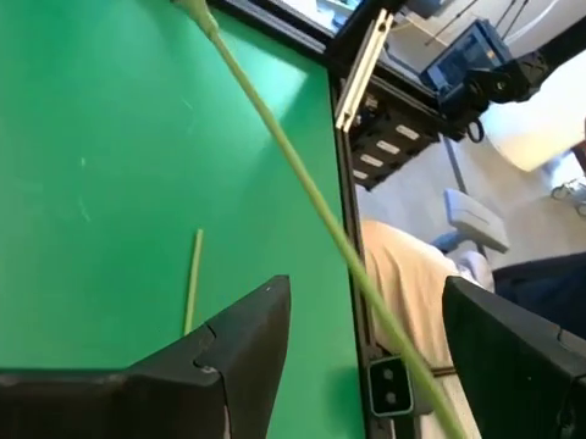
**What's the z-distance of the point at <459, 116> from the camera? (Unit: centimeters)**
63.6 centimeters

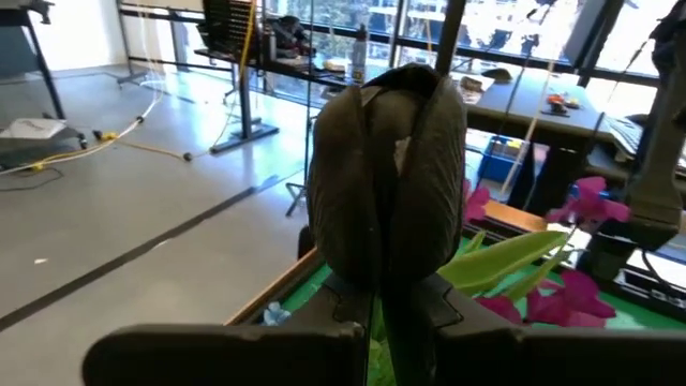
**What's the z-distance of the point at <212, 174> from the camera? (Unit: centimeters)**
244.3 centimeters

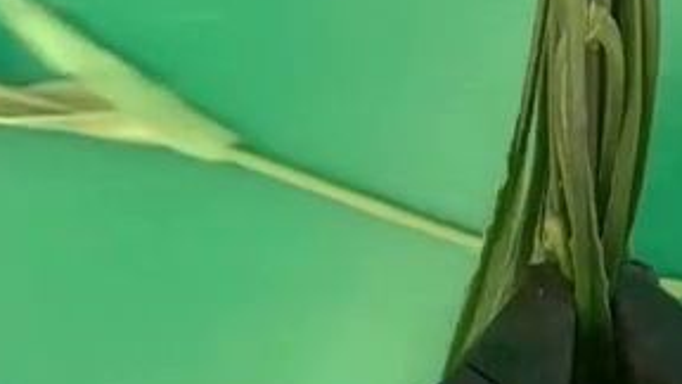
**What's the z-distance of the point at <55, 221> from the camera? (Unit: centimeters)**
28.4 centimeters

